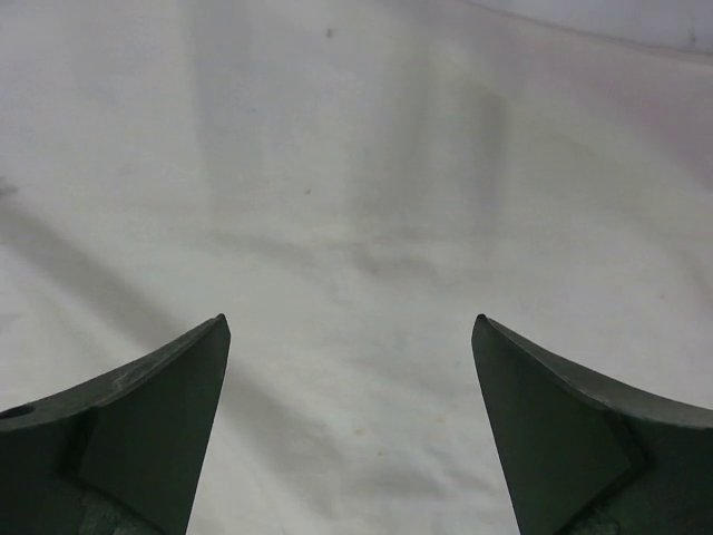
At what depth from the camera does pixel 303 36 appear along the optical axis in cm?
20.6

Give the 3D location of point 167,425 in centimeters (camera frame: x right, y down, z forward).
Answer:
(-4.4, 3.7, 10.1)

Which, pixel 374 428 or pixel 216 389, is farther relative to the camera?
pixel 374 428

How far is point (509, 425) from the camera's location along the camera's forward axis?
0.12m

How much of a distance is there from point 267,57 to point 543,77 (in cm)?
13.0

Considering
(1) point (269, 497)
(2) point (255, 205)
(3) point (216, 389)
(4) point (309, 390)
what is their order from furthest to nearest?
(1) point (269, 497), (4) point (309, 390), (2) point (255, 205), (3) point (216, 389)

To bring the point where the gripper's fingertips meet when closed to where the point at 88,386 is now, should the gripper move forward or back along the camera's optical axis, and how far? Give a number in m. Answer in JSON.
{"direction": "back", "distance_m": 0.059}

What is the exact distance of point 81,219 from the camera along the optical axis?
251mm

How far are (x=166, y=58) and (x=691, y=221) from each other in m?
0.27

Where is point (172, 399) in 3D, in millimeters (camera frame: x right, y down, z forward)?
(-44, 31, 104)

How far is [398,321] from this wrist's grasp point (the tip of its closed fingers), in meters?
0.10

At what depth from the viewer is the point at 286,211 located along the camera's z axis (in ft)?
0.76

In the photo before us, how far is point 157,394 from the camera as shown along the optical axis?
9.6 cm

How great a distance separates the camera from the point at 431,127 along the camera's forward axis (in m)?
0.21

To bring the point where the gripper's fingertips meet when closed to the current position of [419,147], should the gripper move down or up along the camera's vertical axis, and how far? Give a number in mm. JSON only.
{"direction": "up", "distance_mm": 80}

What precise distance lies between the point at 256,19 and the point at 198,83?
0.140 ft

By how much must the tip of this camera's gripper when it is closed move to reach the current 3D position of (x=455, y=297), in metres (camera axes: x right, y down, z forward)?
(0.056, -0.005, 0.085)

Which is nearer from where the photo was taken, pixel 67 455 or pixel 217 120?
pixel 67 455

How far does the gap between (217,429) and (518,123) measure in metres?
0.25

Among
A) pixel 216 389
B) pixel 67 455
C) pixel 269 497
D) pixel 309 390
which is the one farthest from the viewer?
pixel 269 497

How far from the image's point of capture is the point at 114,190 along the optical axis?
0.796 ft

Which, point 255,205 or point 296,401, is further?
point 296,401

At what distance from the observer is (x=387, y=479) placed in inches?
10.86

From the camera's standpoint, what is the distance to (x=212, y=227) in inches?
9.50

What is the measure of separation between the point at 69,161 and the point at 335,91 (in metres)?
0.15

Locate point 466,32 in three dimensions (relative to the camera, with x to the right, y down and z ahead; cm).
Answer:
(5.1, -10.7, 19.6)

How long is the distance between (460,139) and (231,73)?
0.12 metres
